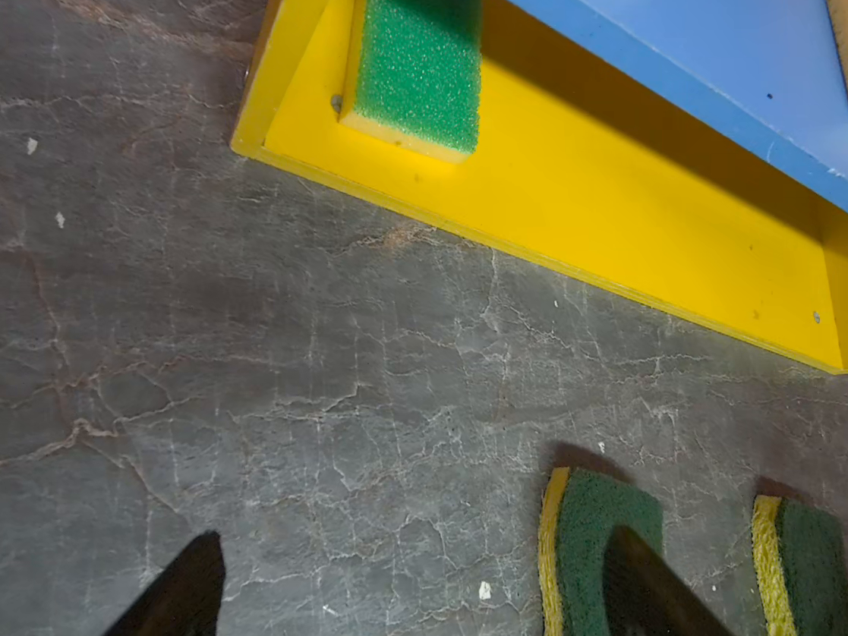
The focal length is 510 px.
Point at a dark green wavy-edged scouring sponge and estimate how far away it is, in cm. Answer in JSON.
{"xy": [411, 90], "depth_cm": 25.1}
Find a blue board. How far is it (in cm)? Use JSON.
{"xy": [715, 30], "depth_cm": 17.5}
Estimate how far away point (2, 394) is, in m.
0.173
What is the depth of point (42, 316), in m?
0.184
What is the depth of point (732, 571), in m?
0.322
